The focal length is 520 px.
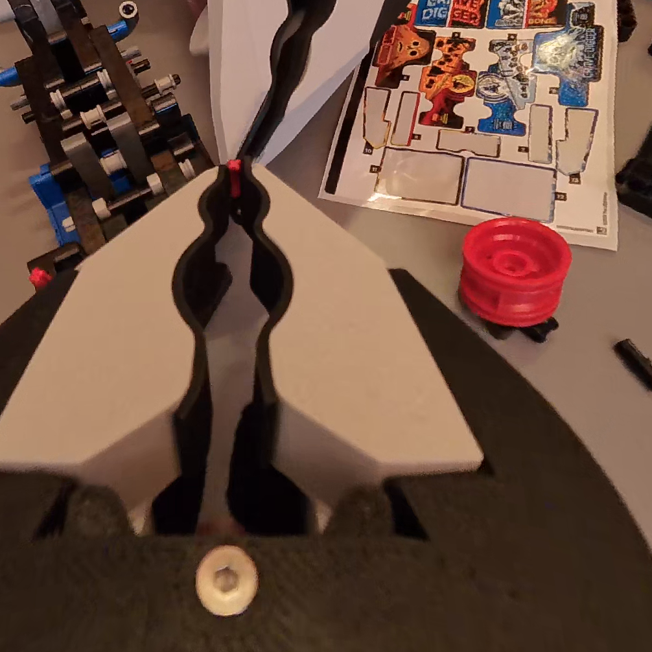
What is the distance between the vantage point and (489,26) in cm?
24.0

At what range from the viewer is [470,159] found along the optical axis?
8.50 inches

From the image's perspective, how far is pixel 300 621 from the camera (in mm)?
54

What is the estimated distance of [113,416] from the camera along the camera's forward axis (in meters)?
0.068

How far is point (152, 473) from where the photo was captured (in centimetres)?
7.2

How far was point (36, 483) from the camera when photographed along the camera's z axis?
0.061 metres

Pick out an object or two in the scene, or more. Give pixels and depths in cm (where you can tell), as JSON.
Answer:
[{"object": "partly built chassis", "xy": [82, 109], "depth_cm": 16.4}, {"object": "sticker sheet", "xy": [487, 96], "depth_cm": 23.0}, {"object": "small red pin", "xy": [234, 177]}]

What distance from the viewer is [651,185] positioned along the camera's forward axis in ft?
0.671

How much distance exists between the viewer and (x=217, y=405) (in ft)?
0.610
